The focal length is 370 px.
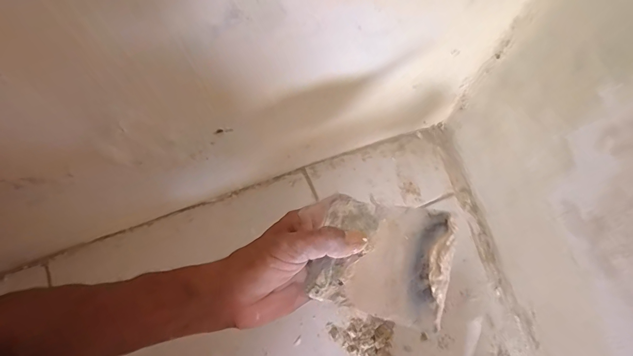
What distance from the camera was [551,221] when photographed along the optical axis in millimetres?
401

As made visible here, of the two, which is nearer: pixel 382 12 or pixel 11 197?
pixel 382 12

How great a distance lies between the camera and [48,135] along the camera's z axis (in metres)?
0.287

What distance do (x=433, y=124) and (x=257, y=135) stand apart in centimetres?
31.6

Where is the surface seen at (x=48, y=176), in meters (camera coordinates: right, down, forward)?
(-0.250, -0.002, 0.343)

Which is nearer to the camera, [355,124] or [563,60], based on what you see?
[563,60]

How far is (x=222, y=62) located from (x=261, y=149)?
0.609ft

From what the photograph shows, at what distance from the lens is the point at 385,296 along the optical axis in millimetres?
246

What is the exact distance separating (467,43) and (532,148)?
0.453 ft

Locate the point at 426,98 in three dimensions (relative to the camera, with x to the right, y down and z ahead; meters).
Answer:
(0.148, -0.107, 0.496)

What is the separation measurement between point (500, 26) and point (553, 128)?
0.118 meters

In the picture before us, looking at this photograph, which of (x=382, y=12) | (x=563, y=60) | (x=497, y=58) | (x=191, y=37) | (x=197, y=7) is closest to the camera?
(x=197, y=7)

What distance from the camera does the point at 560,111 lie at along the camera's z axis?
35.5 centimetres

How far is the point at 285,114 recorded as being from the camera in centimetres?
39.6

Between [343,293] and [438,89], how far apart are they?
0.322 m

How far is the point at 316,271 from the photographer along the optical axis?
0.932 ft

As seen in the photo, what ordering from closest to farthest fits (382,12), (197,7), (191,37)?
(197,7)
(191,37)
(382,12)

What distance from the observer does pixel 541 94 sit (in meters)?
0.375

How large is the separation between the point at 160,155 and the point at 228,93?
112 mm

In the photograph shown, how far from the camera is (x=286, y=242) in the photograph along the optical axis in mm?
263

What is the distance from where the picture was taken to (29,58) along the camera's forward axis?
0.728ft

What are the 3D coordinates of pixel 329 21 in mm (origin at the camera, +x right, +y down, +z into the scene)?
(10, -119, 279)

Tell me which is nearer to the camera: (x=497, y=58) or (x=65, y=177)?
(x=65, y=177)
